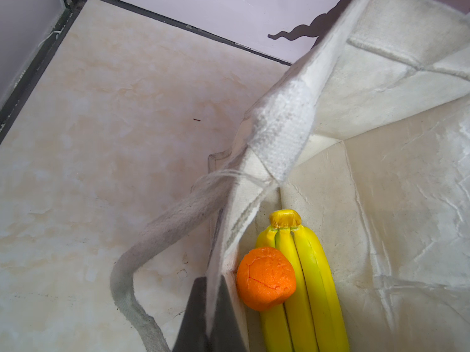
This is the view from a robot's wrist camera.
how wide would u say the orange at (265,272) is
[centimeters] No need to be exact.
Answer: My estimate is 7 cm.
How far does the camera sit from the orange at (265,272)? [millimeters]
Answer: I'd say 253 mm.
